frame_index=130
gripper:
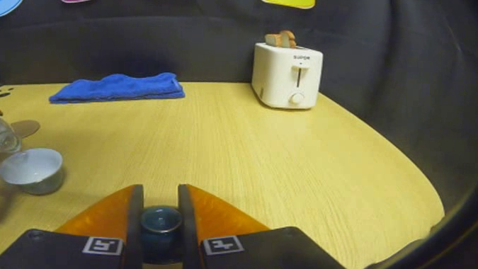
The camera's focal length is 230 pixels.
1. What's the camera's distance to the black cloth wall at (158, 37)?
0.518 metres
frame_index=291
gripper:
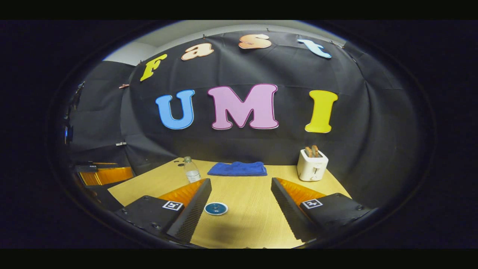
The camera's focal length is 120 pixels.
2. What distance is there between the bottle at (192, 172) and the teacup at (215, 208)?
0.195 metres
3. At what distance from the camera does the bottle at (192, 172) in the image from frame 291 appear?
0.450 metres
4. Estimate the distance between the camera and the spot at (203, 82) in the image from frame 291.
0.615 metres
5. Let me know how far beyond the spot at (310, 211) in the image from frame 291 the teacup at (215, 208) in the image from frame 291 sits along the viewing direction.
0.318 metres
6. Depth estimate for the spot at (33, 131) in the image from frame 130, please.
0.299 metres
